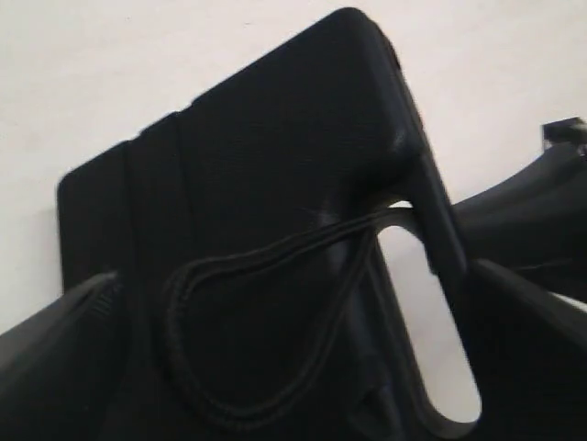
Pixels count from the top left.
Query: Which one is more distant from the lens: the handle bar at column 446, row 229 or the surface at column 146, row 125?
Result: The surface at column 146, row 125 sits farther back.
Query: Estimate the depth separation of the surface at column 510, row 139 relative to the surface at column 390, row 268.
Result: Looks like 11.6 centimeters.
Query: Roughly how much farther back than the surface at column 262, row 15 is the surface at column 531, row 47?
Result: Approximately 11.9 centimeters.
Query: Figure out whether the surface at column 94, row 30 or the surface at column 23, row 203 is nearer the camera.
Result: the surface at column 23, row 203
